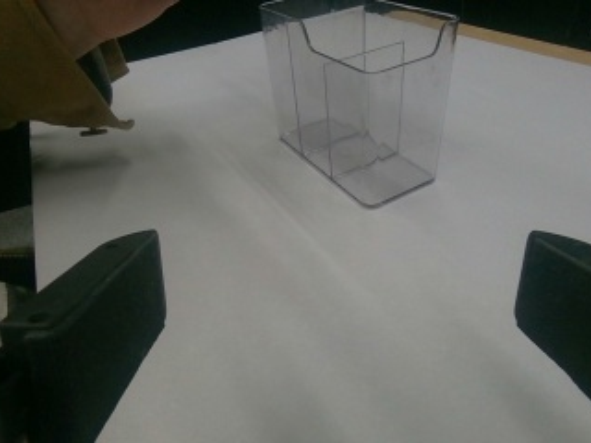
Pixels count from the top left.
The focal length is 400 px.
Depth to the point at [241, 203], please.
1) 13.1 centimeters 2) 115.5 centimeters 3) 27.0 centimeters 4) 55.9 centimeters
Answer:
3) 27.0 centimeters
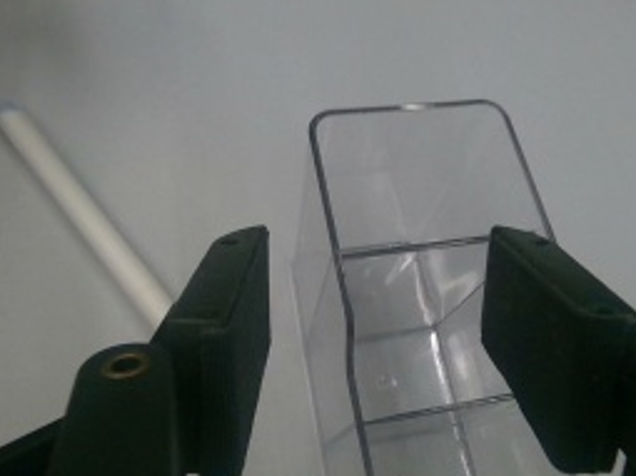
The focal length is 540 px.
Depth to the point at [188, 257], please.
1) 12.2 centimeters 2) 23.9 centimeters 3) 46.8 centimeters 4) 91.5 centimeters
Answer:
2) 23.9 centimeters
